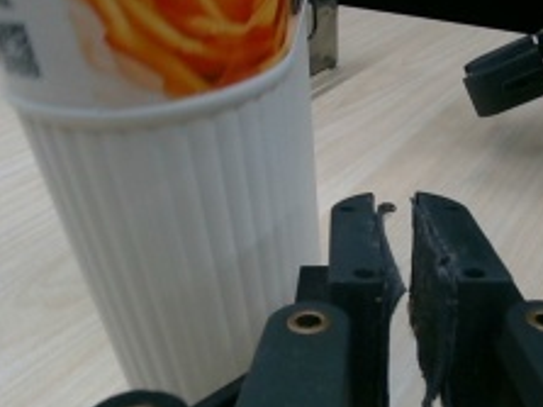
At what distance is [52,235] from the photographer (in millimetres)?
278

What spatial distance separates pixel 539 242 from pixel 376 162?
0.10m

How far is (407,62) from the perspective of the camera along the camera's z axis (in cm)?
41.5

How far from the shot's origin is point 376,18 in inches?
20.08

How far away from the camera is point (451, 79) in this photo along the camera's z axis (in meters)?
0.38

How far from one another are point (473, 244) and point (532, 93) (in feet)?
0.68

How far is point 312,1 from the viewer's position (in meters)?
0.37

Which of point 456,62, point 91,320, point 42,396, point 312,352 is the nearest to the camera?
point 312,352

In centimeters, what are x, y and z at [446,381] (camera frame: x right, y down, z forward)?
(2.7, 2.7, 7.7)

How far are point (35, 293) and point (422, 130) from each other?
0.23 metres

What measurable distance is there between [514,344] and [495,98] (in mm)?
229

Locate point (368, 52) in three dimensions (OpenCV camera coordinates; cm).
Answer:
(8.3, -12.7, 43.8)

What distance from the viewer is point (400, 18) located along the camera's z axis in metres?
0.50

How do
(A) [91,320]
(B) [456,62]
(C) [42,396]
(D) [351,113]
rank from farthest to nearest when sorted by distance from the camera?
(B) [456,62] → (D) [351,113] → (A) [91,320] → (C) [42,396]

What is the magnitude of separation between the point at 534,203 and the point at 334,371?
227mm

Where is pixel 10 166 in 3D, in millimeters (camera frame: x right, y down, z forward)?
(-153, -22, 341)

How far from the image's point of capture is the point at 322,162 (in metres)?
0.31

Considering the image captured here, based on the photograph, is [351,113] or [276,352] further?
[351,113]

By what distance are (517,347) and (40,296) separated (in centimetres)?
22.0

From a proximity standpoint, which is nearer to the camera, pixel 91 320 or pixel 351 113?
pixel 91 320

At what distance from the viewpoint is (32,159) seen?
346 millimetres

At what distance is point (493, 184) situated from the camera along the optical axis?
266 mm
